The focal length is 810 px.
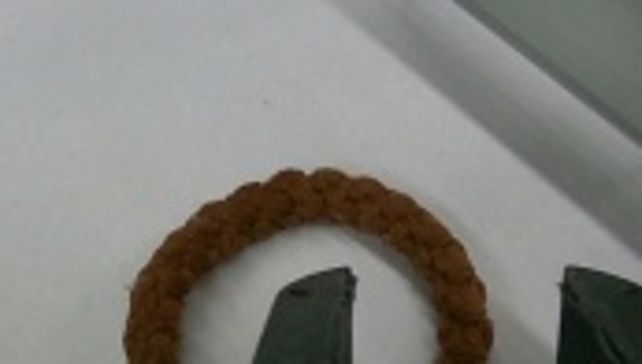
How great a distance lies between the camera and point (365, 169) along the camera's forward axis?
13.6 cm

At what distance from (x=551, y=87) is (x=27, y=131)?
0.091 meters

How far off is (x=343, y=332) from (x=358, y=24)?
0.079m

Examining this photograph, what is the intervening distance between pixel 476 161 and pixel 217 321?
0.163ft

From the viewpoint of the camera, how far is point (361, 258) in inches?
5.04

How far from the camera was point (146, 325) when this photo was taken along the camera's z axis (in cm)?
11.9

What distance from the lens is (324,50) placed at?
5.85 inches

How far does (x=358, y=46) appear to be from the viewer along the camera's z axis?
0.148 meters

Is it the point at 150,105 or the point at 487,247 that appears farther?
the point at 150,105

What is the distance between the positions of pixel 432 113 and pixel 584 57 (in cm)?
2.9

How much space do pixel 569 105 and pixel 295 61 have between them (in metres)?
0.049

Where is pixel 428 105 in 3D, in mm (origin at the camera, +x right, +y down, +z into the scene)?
(19, -13, 140)

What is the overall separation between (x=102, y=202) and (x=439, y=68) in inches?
2.45

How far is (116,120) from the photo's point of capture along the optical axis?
146mm

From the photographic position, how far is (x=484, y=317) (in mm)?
114

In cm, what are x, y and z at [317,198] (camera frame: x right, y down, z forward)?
(0.0, 0.3, 12.7)

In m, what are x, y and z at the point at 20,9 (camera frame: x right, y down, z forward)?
(-0.056, -0.032, 0.161)

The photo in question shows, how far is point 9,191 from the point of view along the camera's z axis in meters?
0.142

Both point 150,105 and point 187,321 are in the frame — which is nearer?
point 187,321

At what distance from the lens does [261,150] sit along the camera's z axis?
0.459ft
